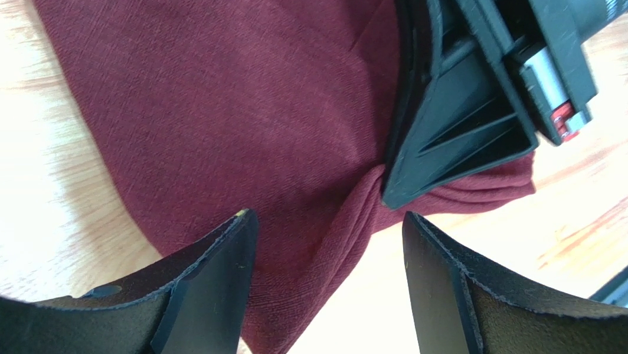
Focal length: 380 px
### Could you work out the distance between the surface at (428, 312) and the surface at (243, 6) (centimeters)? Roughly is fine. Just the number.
15

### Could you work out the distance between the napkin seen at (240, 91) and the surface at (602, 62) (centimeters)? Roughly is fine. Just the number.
34

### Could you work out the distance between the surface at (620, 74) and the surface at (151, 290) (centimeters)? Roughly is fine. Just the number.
44

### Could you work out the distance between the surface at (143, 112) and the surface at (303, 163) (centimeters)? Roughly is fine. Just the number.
8

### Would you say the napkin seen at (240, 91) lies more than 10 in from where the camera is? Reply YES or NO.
NO

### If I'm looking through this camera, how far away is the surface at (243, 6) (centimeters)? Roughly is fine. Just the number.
18

